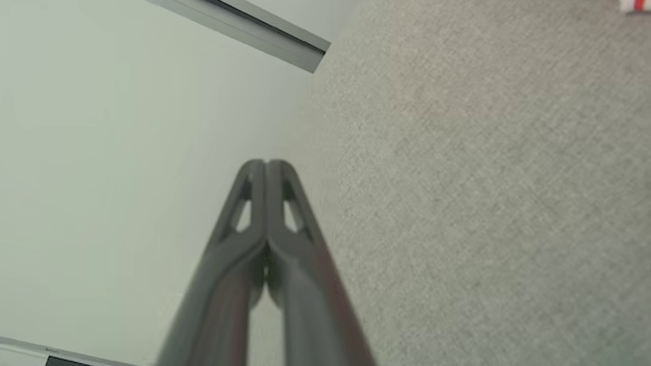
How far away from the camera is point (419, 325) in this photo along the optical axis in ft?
0.719

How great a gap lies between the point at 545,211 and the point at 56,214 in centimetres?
96.1

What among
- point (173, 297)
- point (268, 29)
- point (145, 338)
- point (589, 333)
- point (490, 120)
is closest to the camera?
point (589, 333)

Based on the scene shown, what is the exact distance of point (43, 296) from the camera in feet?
3.398

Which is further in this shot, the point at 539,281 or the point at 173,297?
the point at 173,297

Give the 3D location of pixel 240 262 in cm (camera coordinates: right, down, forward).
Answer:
(-1.4, 1.3, 7.5)

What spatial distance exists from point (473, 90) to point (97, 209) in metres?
0.868

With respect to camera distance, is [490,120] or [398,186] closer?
[490,120]

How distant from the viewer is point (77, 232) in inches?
36.51

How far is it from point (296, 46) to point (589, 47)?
2.047 feet

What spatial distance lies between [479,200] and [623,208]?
5.8cm

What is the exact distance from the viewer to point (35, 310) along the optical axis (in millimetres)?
1064

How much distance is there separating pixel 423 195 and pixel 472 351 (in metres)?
0.077

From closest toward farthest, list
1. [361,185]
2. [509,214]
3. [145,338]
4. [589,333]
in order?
[589,333] → [509,214] → [361,185] → [145,338]

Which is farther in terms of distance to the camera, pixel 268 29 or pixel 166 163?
pixel 166 163

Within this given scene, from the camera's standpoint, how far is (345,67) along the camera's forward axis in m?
0.383

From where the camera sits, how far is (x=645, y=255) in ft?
0.498

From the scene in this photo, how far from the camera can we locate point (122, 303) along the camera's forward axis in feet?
3.573

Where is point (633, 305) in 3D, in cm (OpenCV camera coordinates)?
(9.5, 3.8, 15.2)

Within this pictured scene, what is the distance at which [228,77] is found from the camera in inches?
30.11

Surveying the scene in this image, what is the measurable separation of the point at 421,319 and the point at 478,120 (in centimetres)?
9.7

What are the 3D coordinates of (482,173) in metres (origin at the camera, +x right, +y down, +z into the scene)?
(0.070, -0.005, 0.211)

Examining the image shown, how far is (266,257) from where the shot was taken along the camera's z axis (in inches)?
3.15
